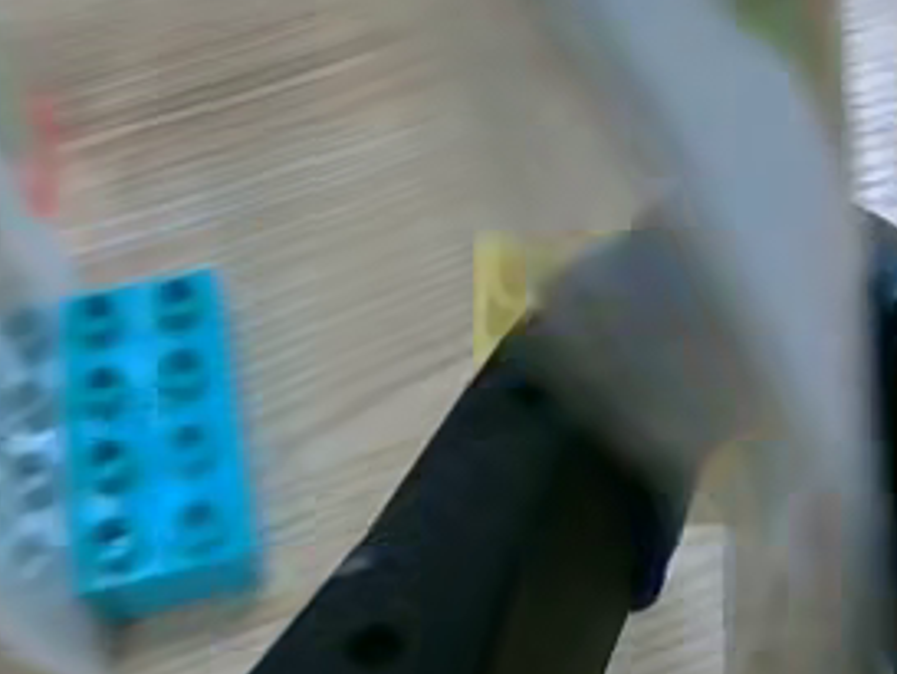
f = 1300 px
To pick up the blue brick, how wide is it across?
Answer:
3.0 centimeters
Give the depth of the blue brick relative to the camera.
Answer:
22.9 centimeters
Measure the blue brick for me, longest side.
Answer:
6.1 centimeters
